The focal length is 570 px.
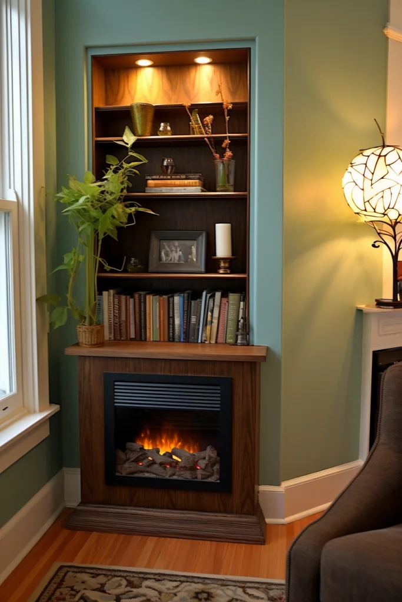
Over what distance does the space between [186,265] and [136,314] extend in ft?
1.20

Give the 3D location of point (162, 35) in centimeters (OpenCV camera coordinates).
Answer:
(-18, -125, 271)

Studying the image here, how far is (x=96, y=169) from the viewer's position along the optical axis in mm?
2900

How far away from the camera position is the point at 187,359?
2.65 metres

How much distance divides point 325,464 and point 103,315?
1373 mm

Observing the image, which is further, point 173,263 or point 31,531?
point 173,263

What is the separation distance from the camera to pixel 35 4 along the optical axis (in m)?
2.54

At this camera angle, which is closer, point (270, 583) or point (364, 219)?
point (270, 583)

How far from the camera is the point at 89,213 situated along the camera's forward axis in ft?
8.51

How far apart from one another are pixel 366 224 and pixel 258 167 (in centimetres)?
66

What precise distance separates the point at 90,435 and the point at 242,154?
1627mm

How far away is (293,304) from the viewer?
2787 mm

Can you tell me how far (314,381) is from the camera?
288cm

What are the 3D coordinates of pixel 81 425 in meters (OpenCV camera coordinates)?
(-0.58, 0.60, 2.77)

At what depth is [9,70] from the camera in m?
2.51

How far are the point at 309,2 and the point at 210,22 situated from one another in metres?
0.49

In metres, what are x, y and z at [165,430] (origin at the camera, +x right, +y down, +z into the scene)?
(-0.17, 0.64, 2.81)

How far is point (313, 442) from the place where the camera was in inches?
114

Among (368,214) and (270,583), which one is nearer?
(270,583)

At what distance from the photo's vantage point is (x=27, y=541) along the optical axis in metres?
2.52

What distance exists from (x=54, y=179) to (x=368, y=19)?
1726 millimetres
